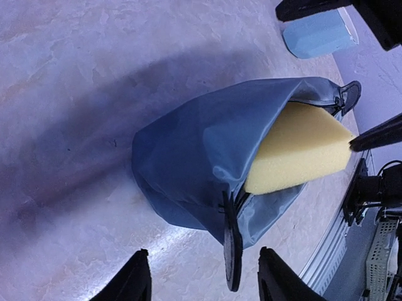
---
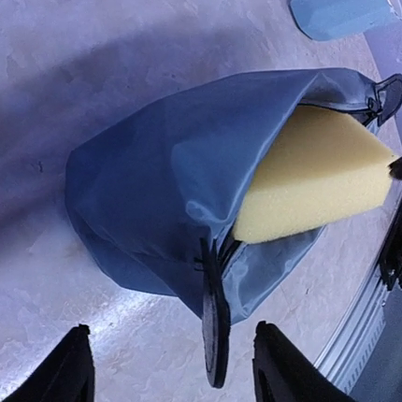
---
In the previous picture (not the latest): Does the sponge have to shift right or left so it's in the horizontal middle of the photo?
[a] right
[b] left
b
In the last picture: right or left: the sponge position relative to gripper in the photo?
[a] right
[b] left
a
